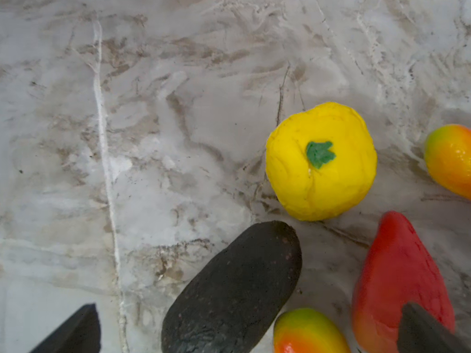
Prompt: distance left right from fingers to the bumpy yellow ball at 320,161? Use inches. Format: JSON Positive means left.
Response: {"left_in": -1.5}

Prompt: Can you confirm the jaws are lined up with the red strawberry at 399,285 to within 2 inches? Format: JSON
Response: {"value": false}

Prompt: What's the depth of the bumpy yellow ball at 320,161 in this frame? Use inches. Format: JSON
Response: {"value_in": 6.2}

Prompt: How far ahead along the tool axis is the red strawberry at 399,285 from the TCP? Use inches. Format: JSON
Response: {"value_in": 1.7}

